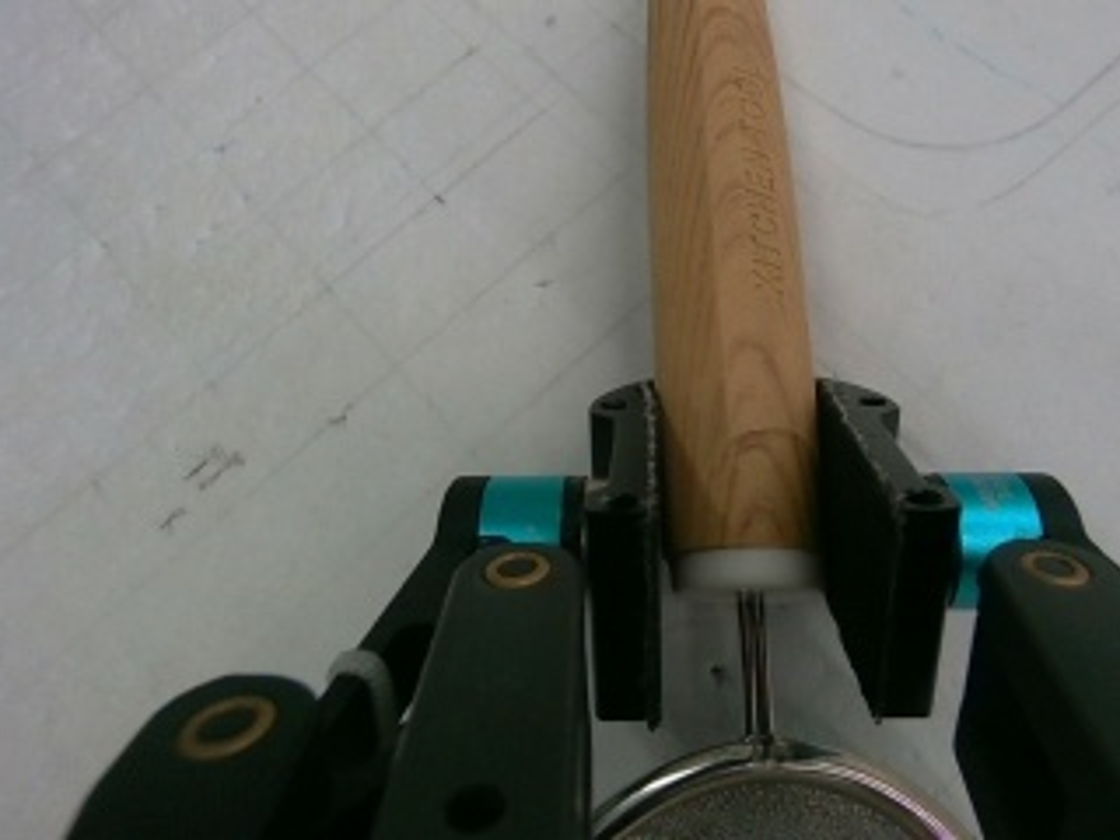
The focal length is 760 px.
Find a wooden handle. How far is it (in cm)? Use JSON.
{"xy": [726, 260], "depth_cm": 9.1}
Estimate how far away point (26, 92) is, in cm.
14.4
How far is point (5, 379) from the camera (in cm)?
12.7
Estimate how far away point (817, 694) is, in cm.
10.3
